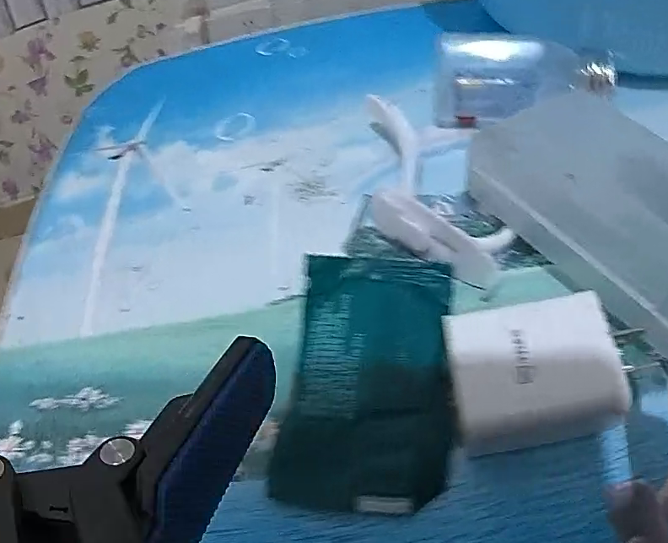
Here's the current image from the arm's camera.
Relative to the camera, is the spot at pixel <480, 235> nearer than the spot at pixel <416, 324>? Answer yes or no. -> no
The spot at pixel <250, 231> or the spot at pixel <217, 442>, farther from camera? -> spot at pixel <250, 231>
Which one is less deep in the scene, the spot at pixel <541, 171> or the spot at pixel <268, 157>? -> spot at pixel <541, 171>
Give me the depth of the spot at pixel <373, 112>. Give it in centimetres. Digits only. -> 22.2
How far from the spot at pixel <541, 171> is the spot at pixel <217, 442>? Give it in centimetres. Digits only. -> 12.5
